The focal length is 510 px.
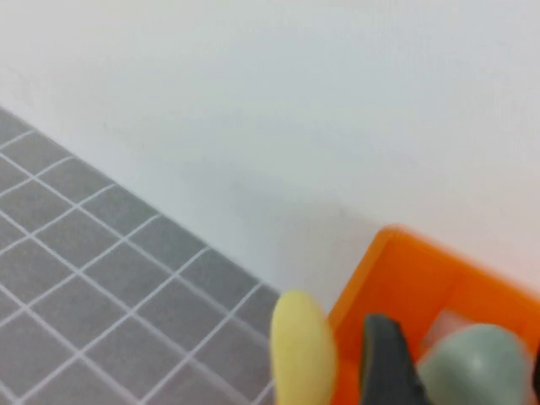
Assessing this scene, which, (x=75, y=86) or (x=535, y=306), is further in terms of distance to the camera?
(x=75, y=86)

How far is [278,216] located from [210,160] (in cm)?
5.5

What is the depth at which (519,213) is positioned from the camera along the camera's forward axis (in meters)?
0.224

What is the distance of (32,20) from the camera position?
0.337 metres

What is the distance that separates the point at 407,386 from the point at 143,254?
303 millimetres

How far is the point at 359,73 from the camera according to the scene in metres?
0.228

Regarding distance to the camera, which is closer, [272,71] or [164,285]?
[272,71]

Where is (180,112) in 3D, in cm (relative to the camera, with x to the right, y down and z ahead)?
(-5.2, -6.0, 30.5)

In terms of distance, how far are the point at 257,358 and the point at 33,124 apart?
0.272 metres

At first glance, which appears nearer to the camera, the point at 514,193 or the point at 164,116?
the point at 514,193

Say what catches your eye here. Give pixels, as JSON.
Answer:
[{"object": "mint-green spoon", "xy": [477, 359]}]

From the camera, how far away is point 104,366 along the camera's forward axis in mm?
304

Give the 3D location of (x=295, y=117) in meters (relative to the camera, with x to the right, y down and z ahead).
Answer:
(0.014, -0.049, 0.260)

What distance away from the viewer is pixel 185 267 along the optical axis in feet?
1.194

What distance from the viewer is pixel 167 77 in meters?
0.293

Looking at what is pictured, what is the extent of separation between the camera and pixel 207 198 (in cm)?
34.1

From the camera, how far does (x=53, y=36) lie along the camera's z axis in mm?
333
